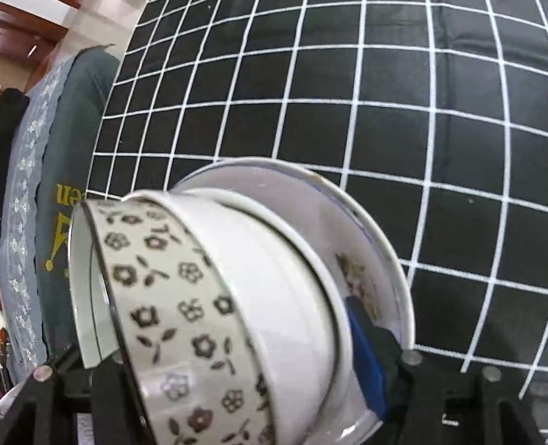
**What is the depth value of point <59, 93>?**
437 millimeters.

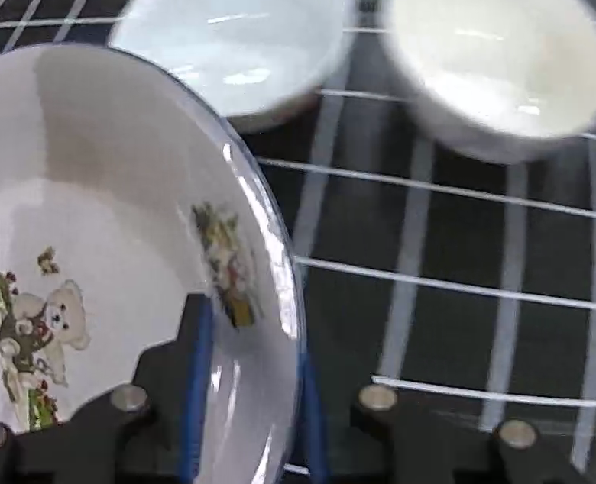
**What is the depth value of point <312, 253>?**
212 millimeters.

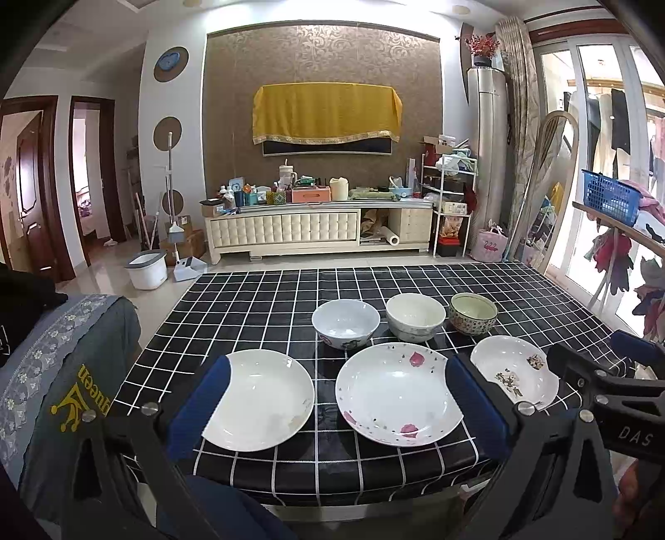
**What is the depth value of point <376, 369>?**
366 millimeters.

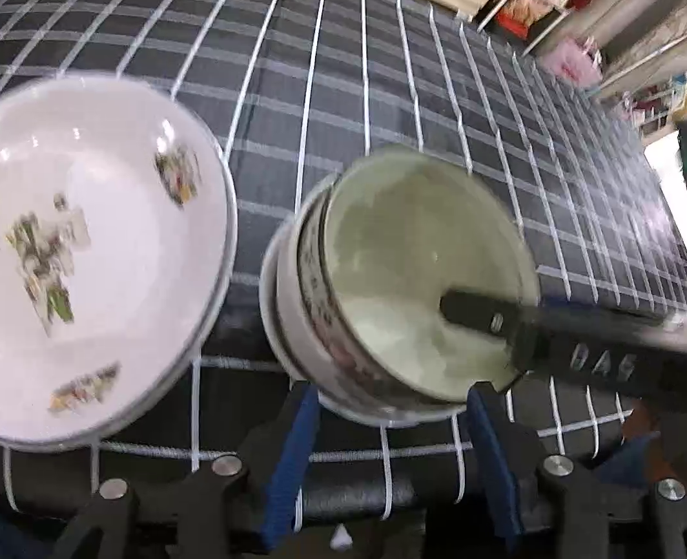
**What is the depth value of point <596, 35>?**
1396 millimeters.

